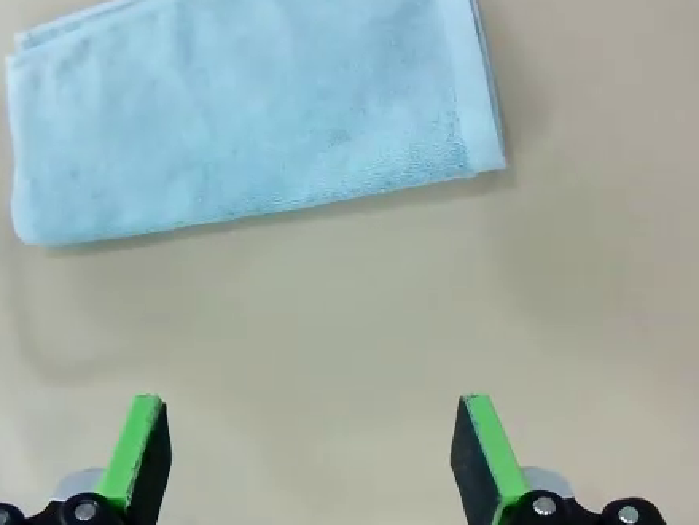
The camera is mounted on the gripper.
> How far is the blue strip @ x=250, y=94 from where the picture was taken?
35.1 cm
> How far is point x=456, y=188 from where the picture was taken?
33.1 cm
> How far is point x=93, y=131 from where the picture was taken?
39.0 cm
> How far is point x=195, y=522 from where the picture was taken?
44.7 cm
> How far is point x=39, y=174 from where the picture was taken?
41.4 cm
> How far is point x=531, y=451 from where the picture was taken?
35.2 cm
